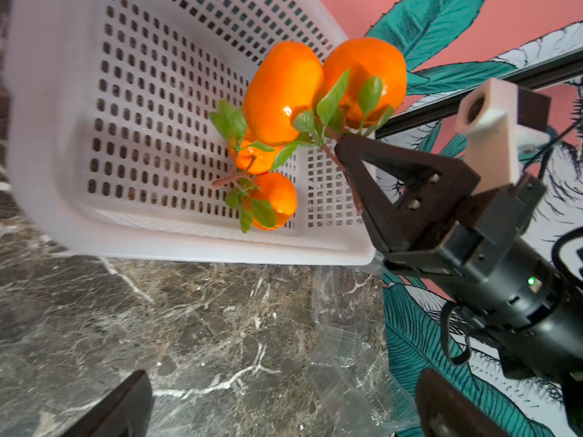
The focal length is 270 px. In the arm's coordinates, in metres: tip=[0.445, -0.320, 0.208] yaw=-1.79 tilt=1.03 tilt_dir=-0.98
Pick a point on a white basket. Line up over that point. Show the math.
White basket: pixel (38, 120)
Spot straight below the gripper: (104, 331)
Error right in the picture ≈ -0.067 m
Error up in the picture ≈ 0.097 m
Picture right, in the arm's axes = (cos(yaw), sin(yaw)) = (cos(-1.79), sin(-1.79)) = (-0.217, -0.976)
Picture up, in the arm's axes = (-sin(yaw), cos(yaw)) = (0.976, -0.217)
Move = error right × picture right + error up × picture up = -0.067 × (-0.217, -0.976) + 0.097 × (0.976, -0.217) = (0.109, 0.044) m
Goal = tip + move = (0.445, -0.320) + (0.109, 0.044) = (0.554, -0.276) m
Distance to move = √(0.109² + 0.044²) = 0.118 m
Lined up before moving (within 0.02 m)? 0.118 ≥ 0.02, so no
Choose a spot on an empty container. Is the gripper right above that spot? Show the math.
Empty container: pixel (349, 363)
Spot straight below the gripper: (104, 331)
Error right in the picture ≈ 0.391 m
Error up in the picture ≈ -0.093 m
Picture right, in the arm's axes = (cos(yaw), sin(yaw)) = (cos(-1.79), sin(-1.79)) = (-0.217, -0.976)
Picture up, in the arm's axes = (-sin(yaw), cos(yaw)) = (0.976, -0.217)
Move = error right × picture right + error up × picture up = 0.391 × (-0.217, -0.976) + (-0.093) × (0.976, -0.217) = (-0.176, -0.361) m
Goal = tip + move = (0.445, -0.320) + (-0.176, -0.361) = (0.269, -0.681) m
Distance to move = √((-0.176)² + (-0.361)²) = 0.402 m
Lined up (within 0.02 m)? 0.402 ≥ 0.02, so no
